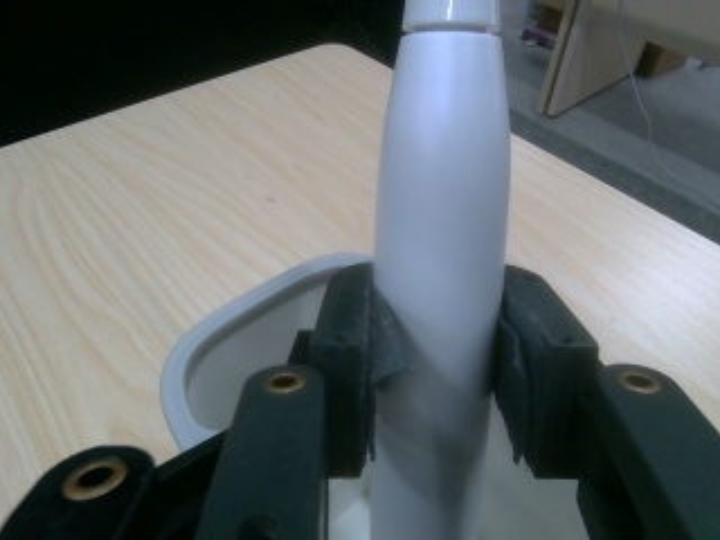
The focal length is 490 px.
What's the distance from my viewpoint to the white toothbrush at (442, 203) in m?

0.082 m.

From this vantage point, how far off is the point at (554, 473) in m?

0.074 m.

closer one? the point at (669, 91) / the point at (565, 194)

The point at (565, 194).

which is deeper the point at (361, 59) or the point at (401, 111)

The point at (361, 59).

